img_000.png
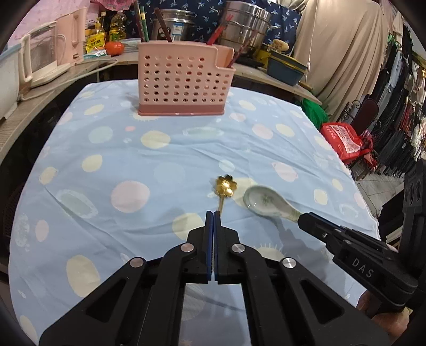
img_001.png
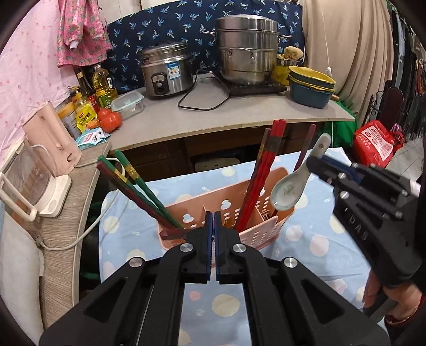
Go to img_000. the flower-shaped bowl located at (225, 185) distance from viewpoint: 0.209 m
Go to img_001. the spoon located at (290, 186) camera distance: 0.159 m
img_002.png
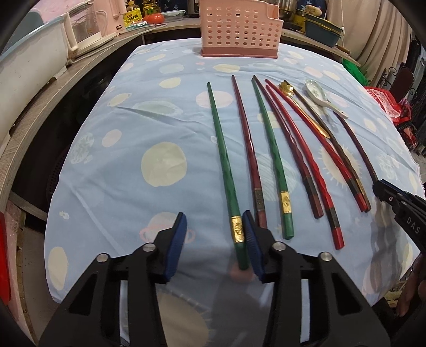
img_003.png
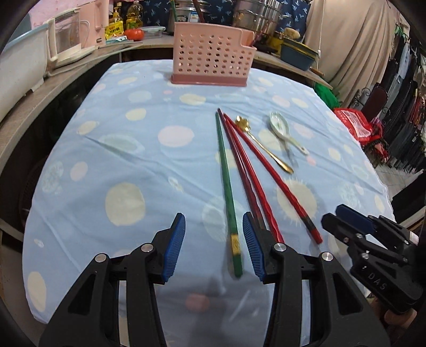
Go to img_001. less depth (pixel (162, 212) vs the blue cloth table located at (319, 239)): Pixel (162, 212)
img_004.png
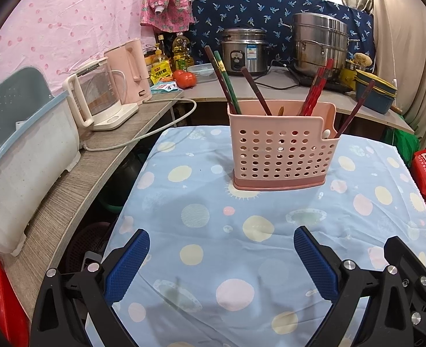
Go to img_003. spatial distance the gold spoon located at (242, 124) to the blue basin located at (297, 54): 0.749 m
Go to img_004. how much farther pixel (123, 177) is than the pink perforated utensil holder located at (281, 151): 0.289 m
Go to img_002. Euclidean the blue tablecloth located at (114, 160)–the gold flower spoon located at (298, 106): 0.248 m
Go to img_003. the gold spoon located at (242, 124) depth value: 0.249 m
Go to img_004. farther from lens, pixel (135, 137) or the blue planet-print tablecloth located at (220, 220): Pixel (135, 137)
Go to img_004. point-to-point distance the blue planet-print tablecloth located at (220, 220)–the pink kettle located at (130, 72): 0.551 m
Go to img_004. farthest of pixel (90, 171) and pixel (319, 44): Pixel (319, 44)
